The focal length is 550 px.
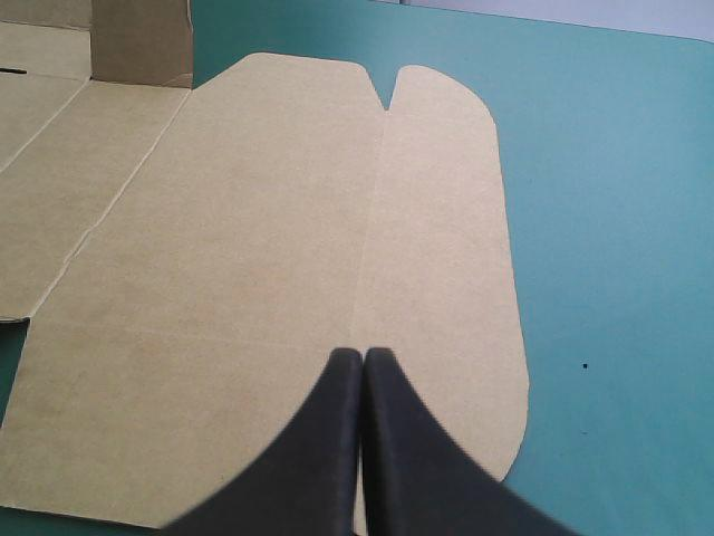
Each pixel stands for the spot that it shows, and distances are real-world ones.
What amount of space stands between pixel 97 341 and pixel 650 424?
0.993 ft

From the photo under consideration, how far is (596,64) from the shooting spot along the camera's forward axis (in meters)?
0.607

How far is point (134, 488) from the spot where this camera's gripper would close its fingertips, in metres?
0.182

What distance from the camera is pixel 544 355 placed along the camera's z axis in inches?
12.74

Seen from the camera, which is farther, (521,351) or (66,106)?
(66,106)

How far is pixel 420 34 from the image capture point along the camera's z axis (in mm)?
631

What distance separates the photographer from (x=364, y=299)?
344 mm

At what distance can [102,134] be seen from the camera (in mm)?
447

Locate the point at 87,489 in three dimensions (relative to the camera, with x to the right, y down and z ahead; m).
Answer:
(-0.120, 0.111, 0.249)

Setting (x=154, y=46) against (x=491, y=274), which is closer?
(x=491, y=274)

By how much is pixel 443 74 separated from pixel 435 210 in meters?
0.217

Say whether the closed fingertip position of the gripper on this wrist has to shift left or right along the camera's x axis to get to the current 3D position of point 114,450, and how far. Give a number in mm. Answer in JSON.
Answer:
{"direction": "left", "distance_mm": 116}

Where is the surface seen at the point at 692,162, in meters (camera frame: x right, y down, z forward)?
(0.290, -0.069, 0.481)

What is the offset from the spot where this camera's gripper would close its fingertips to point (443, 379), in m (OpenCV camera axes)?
(0.047, 0.044, 0.184)

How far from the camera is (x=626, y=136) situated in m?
0.504

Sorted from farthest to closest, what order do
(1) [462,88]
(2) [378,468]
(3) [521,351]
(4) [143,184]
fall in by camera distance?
(1) [462,88]
(4) [143,184]
(3) [521,351]
(2) [378,468]

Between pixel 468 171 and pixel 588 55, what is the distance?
0.283 metres

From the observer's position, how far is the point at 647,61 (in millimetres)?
618

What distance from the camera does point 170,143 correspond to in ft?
1.465

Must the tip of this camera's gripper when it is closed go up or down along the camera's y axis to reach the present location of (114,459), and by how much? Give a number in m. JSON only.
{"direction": "down", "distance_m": 0.070}

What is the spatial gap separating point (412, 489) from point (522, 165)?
0.425 meters

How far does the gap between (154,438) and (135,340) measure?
0.204 feet

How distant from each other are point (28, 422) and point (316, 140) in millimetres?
293

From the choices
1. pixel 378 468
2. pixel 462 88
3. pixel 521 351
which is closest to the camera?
pixel 378 468

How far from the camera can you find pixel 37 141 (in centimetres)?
43.3

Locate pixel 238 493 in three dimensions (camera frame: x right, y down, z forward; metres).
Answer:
(-0.014, 0.031, 0.068)

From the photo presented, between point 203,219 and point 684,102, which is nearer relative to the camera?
point 203,219
